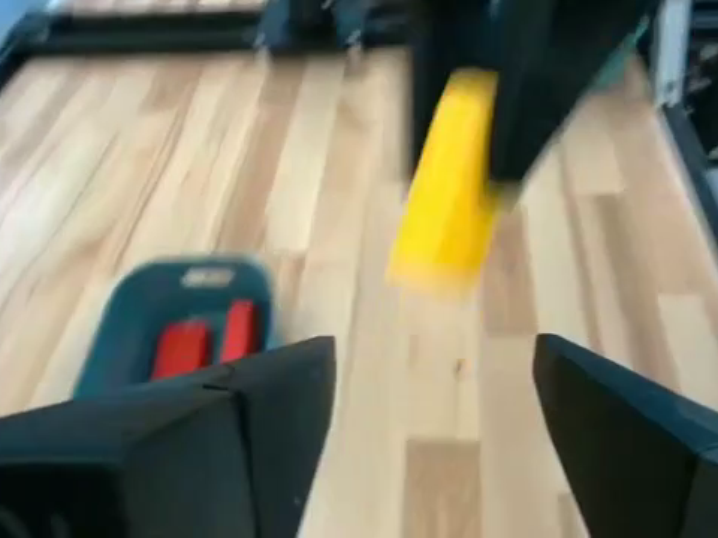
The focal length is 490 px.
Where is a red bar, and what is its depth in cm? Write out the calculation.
Pixel: (183, 342)
Endpoints: (157, 350), (207, 350)
Apparent size = 207 - 157 = 50 px
Actual size ~ 3.4 cm
Depth = focal length * actual size / apparent size = 490 * 3.4 / 50 = 33.3 cm
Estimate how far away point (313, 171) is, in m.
0.451
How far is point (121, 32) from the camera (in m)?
0.595
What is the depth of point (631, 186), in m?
0.415
